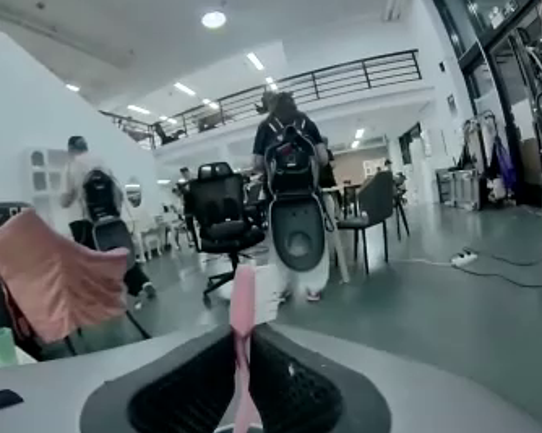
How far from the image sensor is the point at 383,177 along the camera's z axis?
6.047 feet

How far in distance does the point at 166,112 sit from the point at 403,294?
777.1cm

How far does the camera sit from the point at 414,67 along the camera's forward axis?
4776 mm

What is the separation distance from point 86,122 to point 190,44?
395.6 cm

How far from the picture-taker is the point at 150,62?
5722 mm

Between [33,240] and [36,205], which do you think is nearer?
[33,240]

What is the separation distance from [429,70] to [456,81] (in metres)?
0.971

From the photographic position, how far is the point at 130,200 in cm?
387.0

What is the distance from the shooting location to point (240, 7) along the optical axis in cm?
463.6

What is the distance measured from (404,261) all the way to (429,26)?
4955 mm

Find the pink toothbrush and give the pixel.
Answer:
(237, 393)

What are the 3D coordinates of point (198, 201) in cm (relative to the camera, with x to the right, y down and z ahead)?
(-64.4, -12.9, 212.2)

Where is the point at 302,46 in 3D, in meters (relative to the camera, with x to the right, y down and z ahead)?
(0.881, -4.256, 5.387)

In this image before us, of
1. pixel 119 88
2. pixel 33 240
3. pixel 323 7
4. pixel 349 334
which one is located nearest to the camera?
pixel 33 240

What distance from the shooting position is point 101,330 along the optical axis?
1.421 meters

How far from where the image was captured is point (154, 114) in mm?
6959

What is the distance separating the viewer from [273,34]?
5290 mm

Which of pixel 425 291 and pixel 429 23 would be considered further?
pixel 429 23
